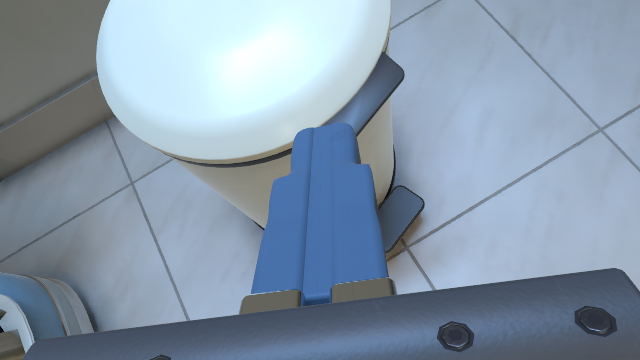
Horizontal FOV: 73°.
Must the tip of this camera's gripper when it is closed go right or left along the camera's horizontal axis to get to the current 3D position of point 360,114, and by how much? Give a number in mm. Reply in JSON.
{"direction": "right", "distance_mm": 25}

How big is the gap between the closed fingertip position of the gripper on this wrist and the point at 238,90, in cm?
17.3

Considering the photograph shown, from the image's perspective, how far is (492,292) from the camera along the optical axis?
0.063 m

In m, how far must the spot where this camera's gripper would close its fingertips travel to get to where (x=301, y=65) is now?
0.169

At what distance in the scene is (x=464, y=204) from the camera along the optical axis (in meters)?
0.629

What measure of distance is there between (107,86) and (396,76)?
0.226m

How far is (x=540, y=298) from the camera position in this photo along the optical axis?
0.199 feet

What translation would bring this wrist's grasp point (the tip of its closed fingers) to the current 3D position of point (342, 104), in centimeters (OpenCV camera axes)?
(1.2, -4.7, 15.8)

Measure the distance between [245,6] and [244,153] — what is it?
0.352ft

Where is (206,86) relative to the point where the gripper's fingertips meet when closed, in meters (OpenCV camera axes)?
(-0.084, -0.060, 0.156)

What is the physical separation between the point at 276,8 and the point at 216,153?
0.113 metres

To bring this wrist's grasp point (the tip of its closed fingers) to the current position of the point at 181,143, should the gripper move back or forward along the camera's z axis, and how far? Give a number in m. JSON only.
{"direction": "forward", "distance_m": 0.163}

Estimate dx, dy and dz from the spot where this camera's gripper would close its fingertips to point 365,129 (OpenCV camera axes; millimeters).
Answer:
(37, -38, 231)

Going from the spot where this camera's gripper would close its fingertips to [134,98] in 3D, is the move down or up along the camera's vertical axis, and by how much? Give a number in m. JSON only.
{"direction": "up", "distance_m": 0.054}

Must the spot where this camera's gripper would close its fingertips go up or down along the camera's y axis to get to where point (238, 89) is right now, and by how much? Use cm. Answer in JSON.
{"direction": "up", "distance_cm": 5.7}

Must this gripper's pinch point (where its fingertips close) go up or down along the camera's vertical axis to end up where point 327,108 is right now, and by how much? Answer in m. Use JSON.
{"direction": "up", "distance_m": 0.044}

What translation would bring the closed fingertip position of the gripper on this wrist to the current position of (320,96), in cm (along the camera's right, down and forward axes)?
(-0.3, -5.2, 15.1)

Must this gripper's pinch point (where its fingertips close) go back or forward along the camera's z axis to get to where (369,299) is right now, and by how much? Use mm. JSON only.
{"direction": "back", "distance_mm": 86}

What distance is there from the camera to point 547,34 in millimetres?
694

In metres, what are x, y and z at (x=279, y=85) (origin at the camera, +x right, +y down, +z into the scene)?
(-0.028, -0.066, 0.303)
